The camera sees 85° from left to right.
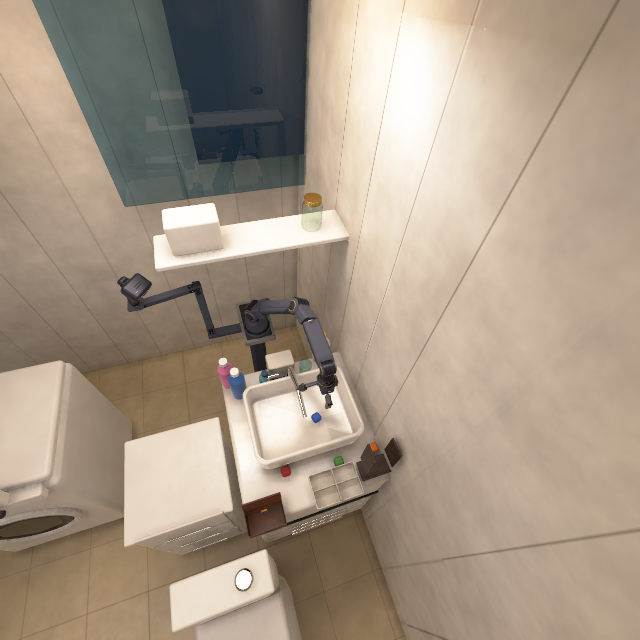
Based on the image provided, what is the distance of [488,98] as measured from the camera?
1.977 feet

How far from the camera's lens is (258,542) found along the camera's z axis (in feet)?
6.66

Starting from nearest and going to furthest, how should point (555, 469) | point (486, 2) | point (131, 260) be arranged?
point (486, 2), point (555, 469), point (131, 260)

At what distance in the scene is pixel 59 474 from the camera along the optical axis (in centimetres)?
143.1

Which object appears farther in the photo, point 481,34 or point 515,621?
point 515,621

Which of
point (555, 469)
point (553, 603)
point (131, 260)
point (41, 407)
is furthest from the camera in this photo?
point (131, 260)

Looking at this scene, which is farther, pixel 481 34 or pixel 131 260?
pixel 131 260

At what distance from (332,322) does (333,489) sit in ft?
2.69

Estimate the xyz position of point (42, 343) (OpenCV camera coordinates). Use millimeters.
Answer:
(-1808, 153, 2255)

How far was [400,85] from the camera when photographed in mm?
837

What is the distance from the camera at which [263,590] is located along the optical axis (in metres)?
1.26

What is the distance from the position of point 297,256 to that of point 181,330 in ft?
3.42

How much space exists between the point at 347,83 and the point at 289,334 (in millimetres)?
2058

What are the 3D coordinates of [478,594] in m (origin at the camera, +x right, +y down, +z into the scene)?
(0.459, 0.794, 1.001)

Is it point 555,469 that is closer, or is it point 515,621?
point 555,469

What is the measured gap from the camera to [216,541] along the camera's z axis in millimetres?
1866

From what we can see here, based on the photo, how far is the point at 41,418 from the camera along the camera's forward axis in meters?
1.50

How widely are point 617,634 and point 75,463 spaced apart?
1886 millimetres

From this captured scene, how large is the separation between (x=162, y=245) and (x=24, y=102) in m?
0.77

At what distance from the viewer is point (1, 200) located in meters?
1.53

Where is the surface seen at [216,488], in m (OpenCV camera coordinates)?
(-0.439, 0.714, 1.467)

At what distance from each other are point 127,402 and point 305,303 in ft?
6.07

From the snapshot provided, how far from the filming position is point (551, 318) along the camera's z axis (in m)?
0.58
